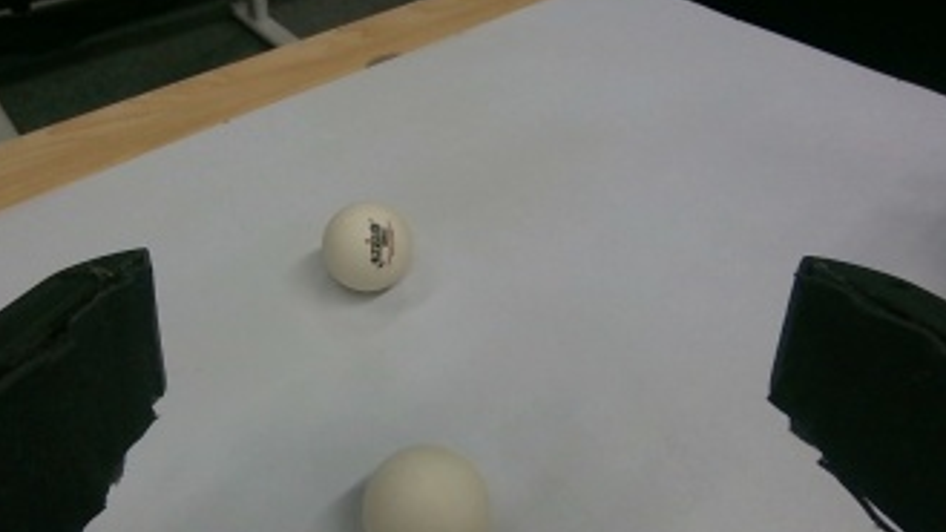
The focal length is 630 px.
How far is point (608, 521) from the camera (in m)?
0.217
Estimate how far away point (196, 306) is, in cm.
28.1
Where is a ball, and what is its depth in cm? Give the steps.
Position in the image: (426, 493)
Edges: (363, 513), (490, 513)
Size in the image = 490 - 363 = 127 px
Actual size ≈ 3.9 cm
Depth = focal length * actual size / size in the image = 630 * 3.9 / 127 = 19.3 cm
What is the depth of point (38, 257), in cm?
29.9
